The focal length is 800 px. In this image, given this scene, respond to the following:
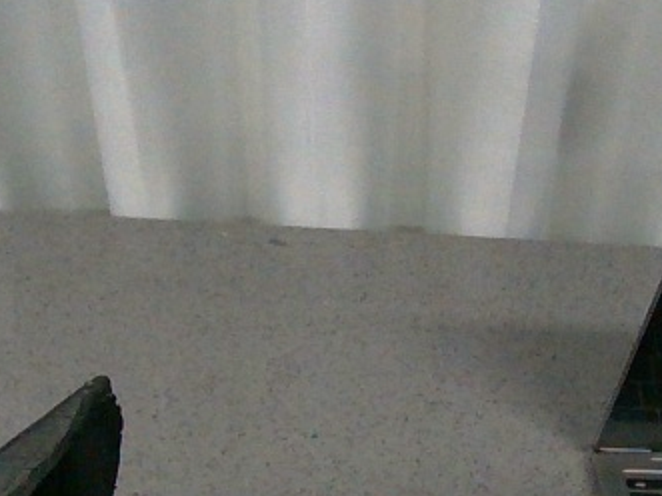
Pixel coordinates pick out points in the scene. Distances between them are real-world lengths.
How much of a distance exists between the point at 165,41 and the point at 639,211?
40.5 centimetres

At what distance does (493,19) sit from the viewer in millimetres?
559

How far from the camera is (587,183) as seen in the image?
65.1 centimetres

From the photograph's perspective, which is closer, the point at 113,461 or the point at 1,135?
the point at 113,461

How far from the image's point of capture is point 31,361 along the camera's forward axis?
51.9cm

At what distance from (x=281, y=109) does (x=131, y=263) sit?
0.164m

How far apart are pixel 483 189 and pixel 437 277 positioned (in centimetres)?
8.4

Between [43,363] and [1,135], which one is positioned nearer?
[43,363]

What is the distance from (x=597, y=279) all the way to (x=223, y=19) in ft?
1.138

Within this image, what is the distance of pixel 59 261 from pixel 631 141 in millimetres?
460

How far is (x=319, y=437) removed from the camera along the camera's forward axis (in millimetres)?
465

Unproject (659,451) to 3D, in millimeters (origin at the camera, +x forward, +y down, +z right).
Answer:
(442, 115, 186)

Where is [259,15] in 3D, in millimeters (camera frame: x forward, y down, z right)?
(582, -169, -52)

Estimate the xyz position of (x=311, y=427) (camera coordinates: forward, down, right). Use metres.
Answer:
(0.473, 0.105, -0.011)

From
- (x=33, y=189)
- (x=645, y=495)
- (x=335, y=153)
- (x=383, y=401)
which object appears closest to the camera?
(x=645, y=495)

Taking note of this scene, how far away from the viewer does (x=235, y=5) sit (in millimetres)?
589

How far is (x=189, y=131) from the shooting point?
648 mm

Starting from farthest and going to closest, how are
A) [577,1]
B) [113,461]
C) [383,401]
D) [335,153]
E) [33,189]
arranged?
[33,189], [335,153], [577,1], [383,401], [113,461]

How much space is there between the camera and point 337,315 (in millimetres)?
565

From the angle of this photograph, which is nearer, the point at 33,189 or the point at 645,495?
the point at 645,495

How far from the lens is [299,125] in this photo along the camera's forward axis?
0.608 meters

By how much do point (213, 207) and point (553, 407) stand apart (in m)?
0.337

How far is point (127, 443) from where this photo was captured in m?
0.461
